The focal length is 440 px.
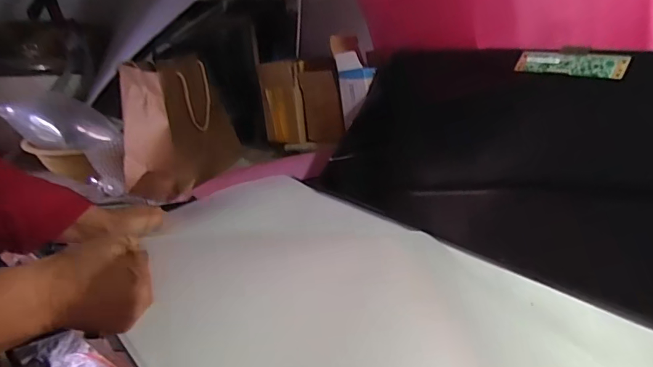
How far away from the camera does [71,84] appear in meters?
1.250

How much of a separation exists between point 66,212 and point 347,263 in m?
0.474

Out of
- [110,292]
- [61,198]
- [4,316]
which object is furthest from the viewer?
[61,198]

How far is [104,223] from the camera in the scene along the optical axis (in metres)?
0.652

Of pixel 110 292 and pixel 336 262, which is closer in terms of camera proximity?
pixel 110 292

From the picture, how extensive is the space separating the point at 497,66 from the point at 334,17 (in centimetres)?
39.7

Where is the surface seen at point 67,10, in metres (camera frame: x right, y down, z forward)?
(-1.118, -0.746, 1.886)

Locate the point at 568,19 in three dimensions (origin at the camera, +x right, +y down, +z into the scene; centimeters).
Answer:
(38.5, -26.1, 69.4)

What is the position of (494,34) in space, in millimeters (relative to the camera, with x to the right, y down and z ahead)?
(286, -253, 744)

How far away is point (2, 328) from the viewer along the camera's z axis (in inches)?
12.61

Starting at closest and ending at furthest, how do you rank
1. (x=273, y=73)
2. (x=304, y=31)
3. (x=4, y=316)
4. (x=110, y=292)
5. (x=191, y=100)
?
1. (x=4, y=316)
2. (x=110, y=292)
3. (x=191, y=100)
4. (x=273, y=73)
5. (x=304, y=31)

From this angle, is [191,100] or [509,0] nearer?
[509,0]

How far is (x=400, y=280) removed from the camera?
49.7 cm

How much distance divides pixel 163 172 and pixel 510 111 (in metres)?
0.756

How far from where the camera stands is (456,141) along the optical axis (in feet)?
3.600

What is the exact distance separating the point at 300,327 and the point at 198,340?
108mm

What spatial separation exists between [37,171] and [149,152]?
414 millimetres

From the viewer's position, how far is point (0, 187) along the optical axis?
0.565m

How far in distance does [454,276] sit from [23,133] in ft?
3.395

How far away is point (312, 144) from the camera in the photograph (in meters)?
1.021

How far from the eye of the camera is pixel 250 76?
110.3 cm

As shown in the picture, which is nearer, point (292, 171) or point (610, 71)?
point (610, 71)

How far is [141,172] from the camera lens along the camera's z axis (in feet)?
2.860
